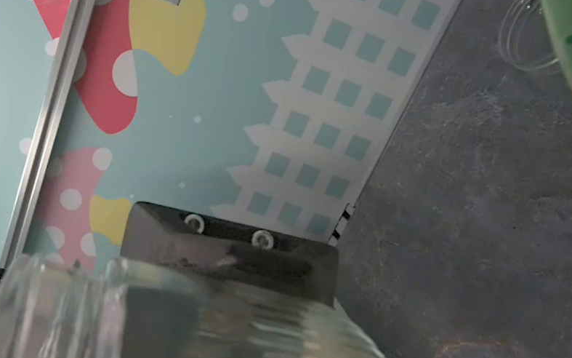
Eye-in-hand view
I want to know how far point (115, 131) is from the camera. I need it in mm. 645 millimetres
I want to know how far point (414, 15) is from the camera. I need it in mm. 730 millimetres
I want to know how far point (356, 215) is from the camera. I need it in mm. 691 millimetres
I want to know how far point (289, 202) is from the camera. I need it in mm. 762 millimetres
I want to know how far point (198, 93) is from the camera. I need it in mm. 666 millimetres
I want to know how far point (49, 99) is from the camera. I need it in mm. 583 millimetres
